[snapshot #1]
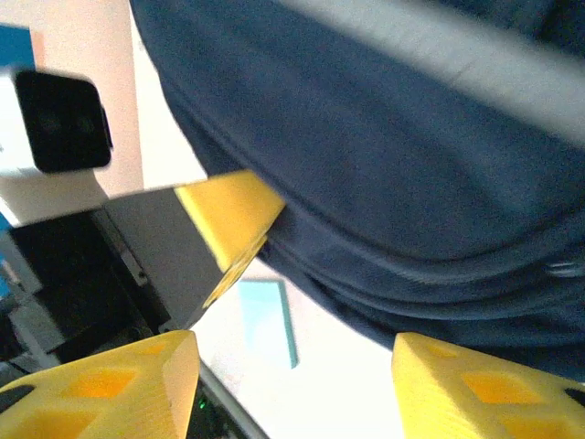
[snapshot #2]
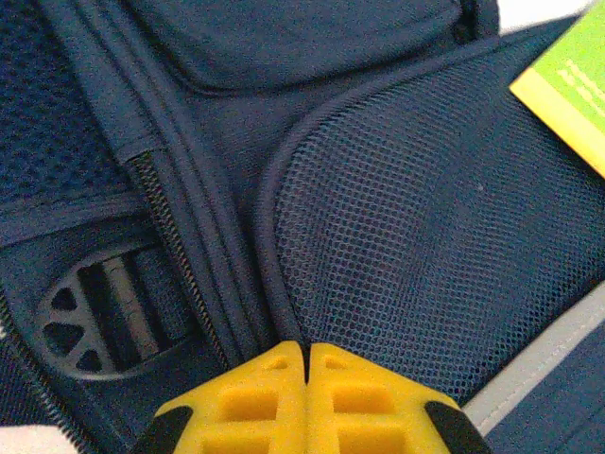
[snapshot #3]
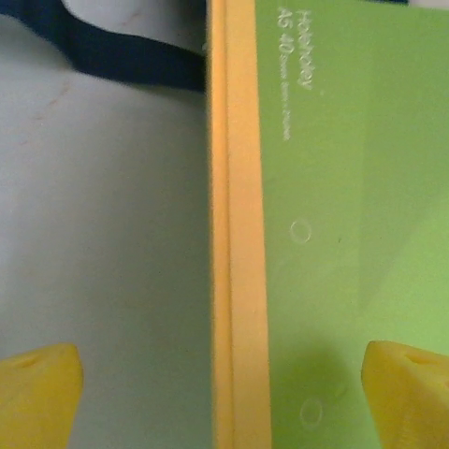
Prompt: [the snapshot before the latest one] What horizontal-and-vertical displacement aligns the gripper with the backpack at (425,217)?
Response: 36 mm to the right; 23 mm up

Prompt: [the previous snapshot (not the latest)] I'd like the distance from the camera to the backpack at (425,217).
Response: 116 mm

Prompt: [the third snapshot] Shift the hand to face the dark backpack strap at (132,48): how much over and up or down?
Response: 43 mm to the left; 69 mm up

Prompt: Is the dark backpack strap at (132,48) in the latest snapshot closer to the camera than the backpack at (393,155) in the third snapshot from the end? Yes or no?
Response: no

